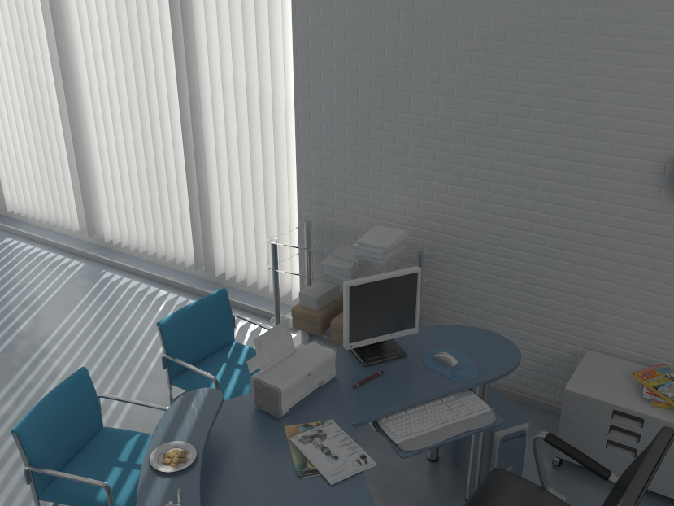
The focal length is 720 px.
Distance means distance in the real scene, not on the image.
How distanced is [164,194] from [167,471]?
3.34 m

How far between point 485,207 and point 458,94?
620 mm

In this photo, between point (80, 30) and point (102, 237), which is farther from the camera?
point (102, 237)

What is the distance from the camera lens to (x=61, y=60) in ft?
17.9

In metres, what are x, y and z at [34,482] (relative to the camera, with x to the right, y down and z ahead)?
(-1.27, 0.96, 3.00)

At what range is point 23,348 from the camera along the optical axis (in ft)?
15.7

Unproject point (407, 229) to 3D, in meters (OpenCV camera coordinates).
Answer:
(0.42, -0.14, 4.27)

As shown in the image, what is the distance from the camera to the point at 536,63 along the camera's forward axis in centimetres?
352

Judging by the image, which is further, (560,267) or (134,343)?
(134,343)

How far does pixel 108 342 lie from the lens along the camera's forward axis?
15.9 ft

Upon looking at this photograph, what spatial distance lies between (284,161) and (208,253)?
3.53ft

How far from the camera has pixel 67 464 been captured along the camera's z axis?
3.20 meters

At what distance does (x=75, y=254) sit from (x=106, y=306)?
1.06 meters

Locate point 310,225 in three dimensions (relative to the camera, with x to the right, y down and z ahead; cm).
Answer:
(-17, -17, 448)

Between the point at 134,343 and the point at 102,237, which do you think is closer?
the point at 134,343

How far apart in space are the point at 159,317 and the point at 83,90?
1.83 metres

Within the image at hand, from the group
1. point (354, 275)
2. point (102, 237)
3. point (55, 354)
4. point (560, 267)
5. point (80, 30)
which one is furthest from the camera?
point (102, 237)

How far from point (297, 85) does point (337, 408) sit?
215 cm

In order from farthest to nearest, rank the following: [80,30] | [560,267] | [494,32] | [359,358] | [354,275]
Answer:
1. [80,30]
2. [354,275]
3. [560,267]
4. [494,32]
5. [359,358]

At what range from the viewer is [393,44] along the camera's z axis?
3.89 m

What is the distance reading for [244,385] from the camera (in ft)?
12.1

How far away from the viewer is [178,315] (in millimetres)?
3795

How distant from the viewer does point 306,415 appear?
290 cm
